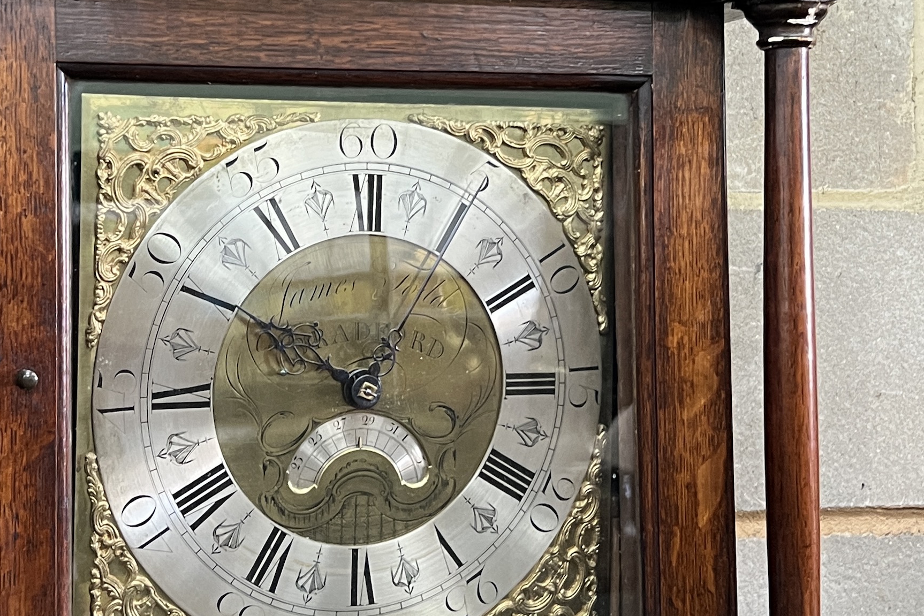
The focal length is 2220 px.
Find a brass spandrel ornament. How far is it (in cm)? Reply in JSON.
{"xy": [156, 177], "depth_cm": 109.5}
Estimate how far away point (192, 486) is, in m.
1.093
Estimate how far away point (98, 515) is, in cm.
107.9
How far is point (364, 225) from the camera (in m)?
1.121
